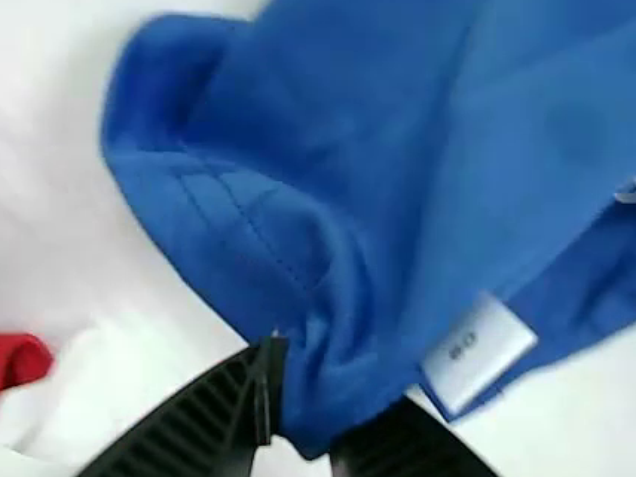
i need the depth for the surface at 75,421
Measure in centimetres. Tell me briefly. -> In camera coordinates, the surface at 75,421 has a depth of 21.3 cm.
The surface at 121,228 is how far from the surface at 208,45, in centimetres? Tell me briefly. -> Measured point to point, the surface at 208,45 and the surface at 121,228 are 6.5 cm apart.
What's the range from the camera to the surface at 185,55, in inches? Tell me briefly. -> Looking through the camera, the surface at 185,55 is about 7.3 in away.
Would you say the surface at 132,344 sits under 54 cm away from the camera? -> Yes.
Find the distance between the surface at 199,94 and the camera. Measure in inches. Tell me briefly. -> The estimated depth of the surface at 199,94 from the camera is 7.6 in.
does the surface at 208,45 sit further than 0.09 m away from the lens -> Yes.
